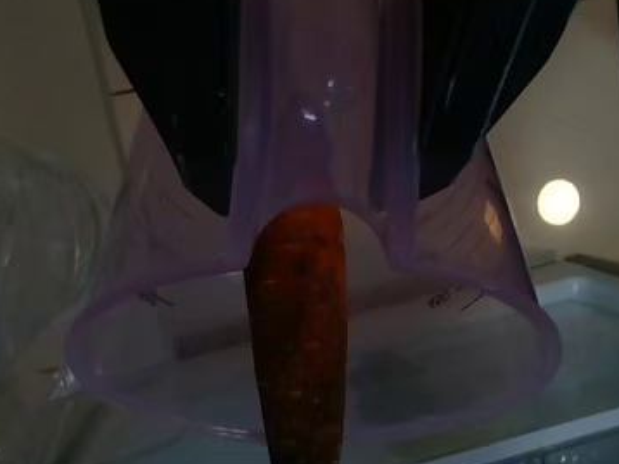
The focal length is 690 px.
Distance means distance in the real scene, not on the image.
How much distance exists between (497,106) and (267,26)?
2.9 centimetres

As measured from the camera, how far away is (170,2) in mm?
72

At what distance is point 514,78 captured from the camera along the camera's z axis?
0.082 m

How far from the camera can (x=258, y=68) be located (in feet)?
0.277

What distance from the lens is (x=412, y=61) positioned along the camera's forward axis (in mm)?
86

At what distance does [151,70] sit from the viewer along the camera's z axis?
0.257ft

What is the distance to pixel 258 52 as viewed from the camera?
83mm

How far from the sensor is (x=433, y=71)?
0.084 metres

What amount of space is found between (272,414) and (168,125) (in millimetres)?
45

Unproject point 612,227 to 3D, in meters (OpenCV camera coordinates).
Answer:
(0.312, -0.004, 0.731)

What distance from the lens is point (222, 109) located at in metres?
0.083

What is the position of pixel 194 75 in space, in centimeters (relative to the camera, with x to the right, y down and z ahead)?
(-1.3, -1.8, 7.8)

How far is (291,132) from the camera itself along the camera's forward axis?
91 millimetres

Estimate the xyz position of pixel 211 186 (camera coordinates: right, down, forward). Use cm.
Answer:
(-1.3, -0.6, 9.2)
